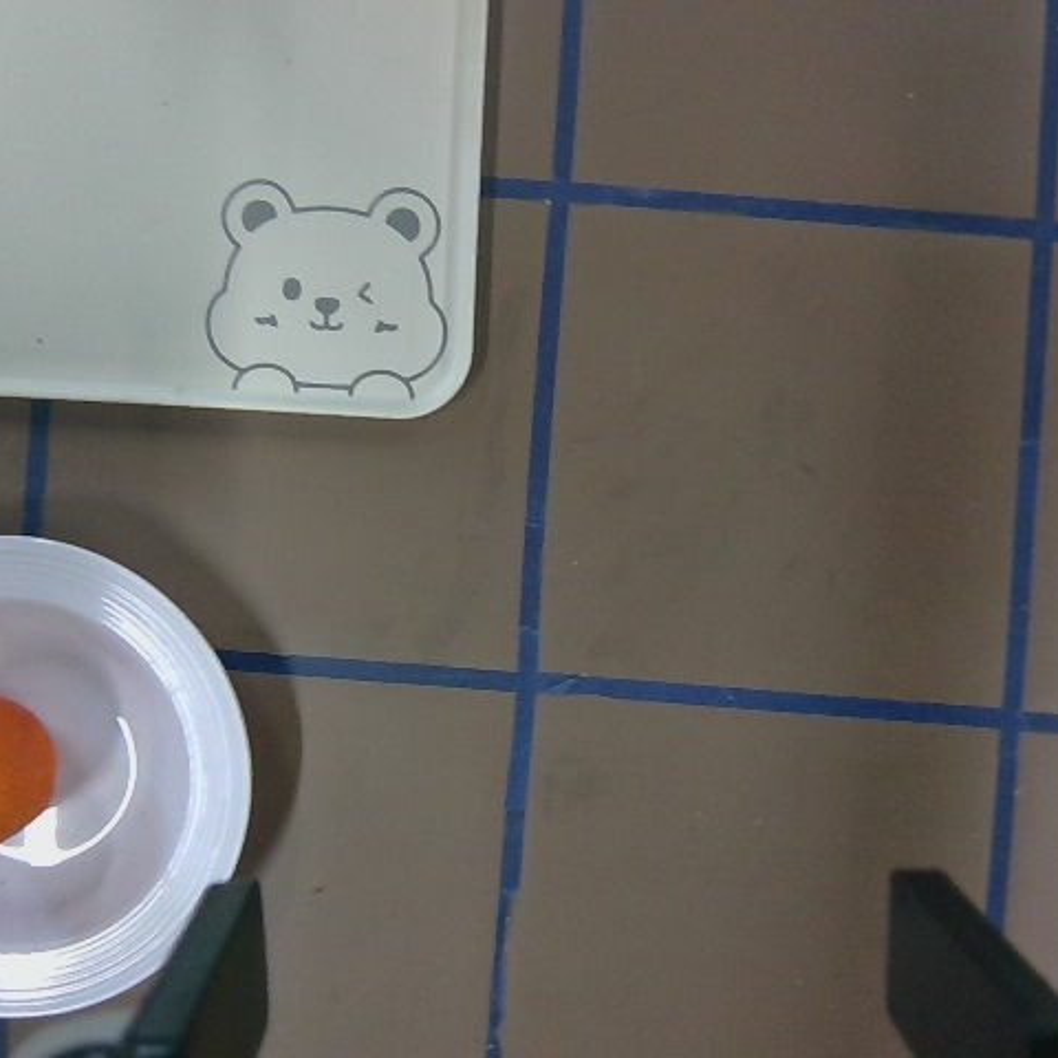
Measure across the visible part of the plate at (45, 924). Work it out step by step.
Real size ≈ 22.5 cm
Opposite edges: (17, 538), (17, 1015)
Size in pixels = 1015 − 538 = 477 px
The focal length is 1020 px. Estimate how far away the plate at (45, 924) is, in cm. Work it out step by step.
Distance = focal length × real size ÷ size in pixels = 1020 × 22.5 ÷ 477 = 48.1 cm
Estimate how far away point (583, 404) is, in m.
0.50
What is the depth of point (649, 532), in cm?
50.0
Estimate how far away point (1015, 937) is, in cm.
50.4
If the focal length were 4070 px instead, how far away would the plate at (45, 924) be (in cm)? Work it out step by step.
Distance = focal length × real size ÷ size in pixels = 4070 × 22.5 ÷ 477 = 192.0 cm
